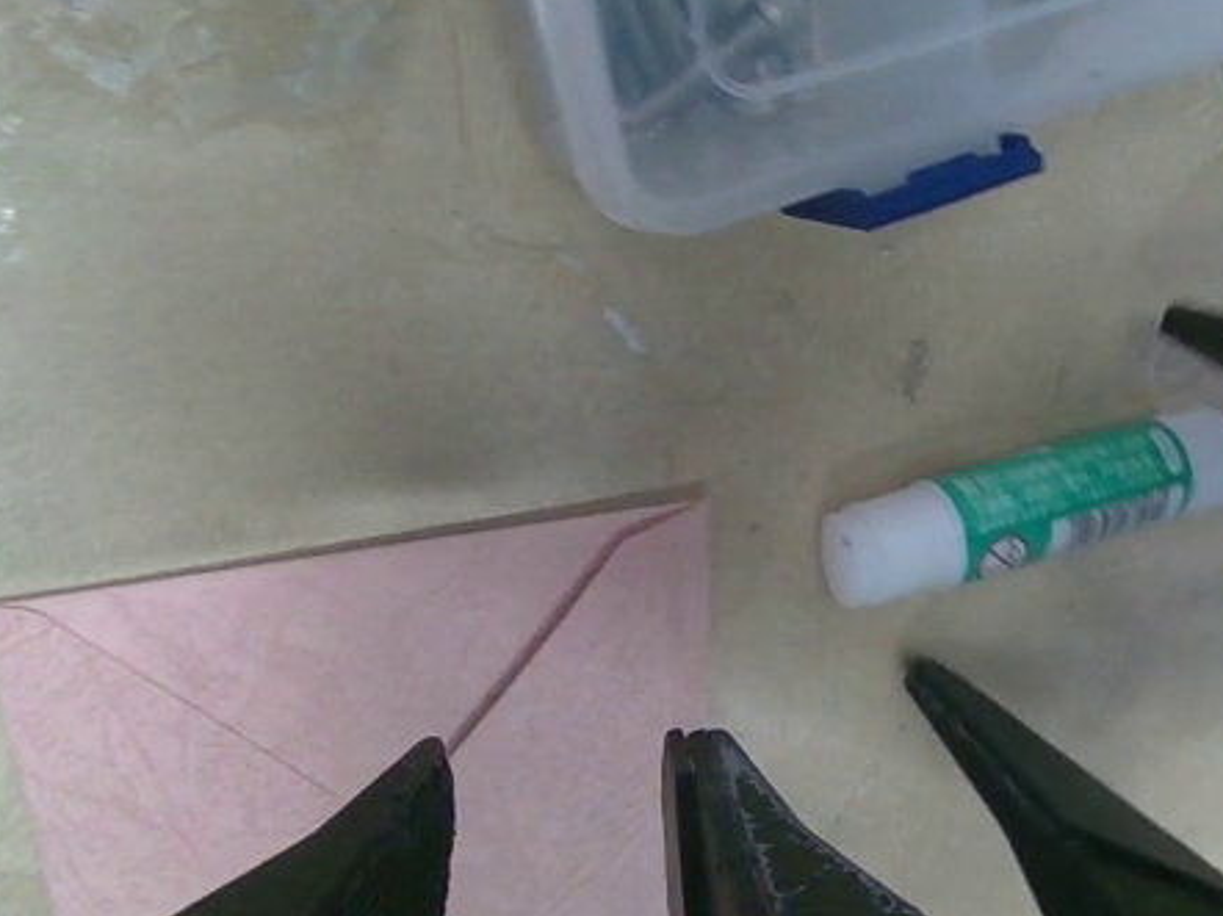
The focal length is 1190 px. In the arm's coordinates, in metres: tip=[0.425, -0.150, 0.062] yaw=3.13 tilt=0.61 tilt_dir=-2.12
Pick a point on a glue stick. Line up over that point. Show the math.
Glue stick: at (969, 527)
Where the gripper would land: (487, 612)
Error right in the picture: about 0.081 m
Error up in the picture: about 0.010 m
Picture right, in the arm's axes = (cos(yaw), sin(yaw)) = (cos(3.13), sin(3.13)) = (-1.000, 0.012)
Picture up, in the arm's axes = (-sin(yaw), cos(yaw)) = (-0.012, -1.000)
Move = error right * picture right + error up * picture up = 0.081 * (-1.000, 0.012) + 0.010 * (-0.012, -1.000) = (-0.081, -0.009) m
Target = tip + move = (0.425, -0.150) + (-0.081, -0.009) = (0.344, -0.159) m
Distance to move = sqrt((-0.081)^2 + (-0.009)^2) = 0.081 m
Already lined up (within 0.02 m)? 0.081 >= 0.02, so no
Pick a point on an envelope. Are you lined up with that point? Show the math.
Envelope: at (228, 693)
Where the gripper would land: (487, 612)
Error right in the picture: about -0.040 m
Error up in the picture: about -0.008 m
Picture right, in the arm's axes = (cos(yaw), sin(yaw)) = (cos(3.13), sin(3.13)) = (-1.000, 0.012)
Picture up, in the arm's axes = (-sin(yaw), cos(yaw)) = (-0.012, -1.000)
Move = error right * picture right + error up * picture up = -0.040 * (-1.000, 0.012) + (-0.008) * (-0.012, -1.000) = (0.040, 0.008) m
Target = tip + move = (0.425, -0.150) + (0.040, 0.008) = (0.465, -0.142) m
Distance to move = sqrt(0.040^2 + 0.008^2) = 0.041 m
Lined up (within 0.02 m)? 0.041 >= 0.02, so no
